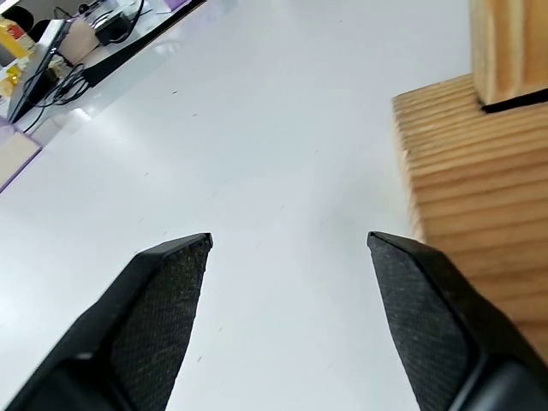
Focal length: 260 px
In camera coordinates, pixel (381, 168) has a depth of one hundred forty-six millimetres.
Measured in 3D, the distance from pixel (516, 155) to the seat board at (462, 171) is twenty-two millimetres.
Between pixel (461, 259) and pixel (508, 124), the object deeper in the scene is pixel (508, 124).
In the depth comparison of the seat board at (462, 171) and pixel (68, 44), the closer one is the seat board at (462, 171).
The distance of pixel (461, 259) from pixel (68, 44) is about eight hundred five millimetres.
